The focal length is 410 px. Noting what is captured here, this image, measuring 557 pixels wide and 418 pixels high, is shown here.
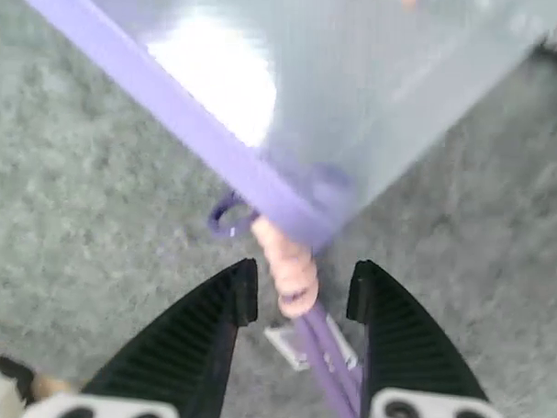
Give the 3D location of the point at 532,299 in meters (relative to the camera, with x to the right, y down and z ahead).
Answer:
(0.094, 0.033, 0.151)

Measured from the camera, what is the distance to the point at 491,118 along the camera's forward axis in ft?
0.399

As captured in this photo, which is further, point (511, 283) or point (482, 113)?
point (511, 283)

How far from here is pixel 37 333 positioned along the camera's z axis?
18.3cm

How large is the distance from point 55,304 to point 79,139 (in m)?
0.077

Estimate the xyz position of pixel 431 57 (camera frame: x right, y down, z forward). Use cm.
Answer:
(4.3, -4.2, 11.5)

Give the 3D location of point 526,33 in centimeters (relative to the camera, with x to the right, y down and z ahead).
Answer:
(6.7, -4.7, 10.9)

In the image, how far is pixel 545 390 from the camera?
0.173 meters

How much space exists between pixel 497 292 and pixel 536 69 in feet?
0.262

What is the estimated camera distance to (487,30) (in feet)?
0.362

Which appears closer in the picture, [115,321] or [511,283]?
[511,283]

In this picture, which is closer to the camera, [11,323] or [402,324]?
[402,324]

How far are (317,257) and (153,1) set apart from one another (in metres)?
0.096

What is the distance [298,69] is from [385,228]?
61 mm

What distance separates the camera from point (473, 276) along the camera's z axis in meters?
0.149

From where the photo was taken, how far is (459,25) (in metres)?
0.110

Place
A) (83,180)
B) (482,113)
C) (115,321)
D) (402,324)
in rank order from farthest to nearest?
(115,321)
(83,180)
(482,113)
(402,324)

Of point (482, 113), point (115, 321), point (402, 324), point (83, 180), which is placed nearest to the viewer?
point (402, 324)

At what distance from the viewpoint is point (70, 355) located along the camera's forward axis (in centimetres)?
18.8

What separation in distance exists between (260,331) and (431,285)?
0.071 metres

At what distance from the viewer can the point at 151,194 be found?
14.5 centimetres

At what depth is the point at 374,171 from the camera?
0.435 ft

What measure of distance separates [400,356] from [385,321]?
0.52 inches
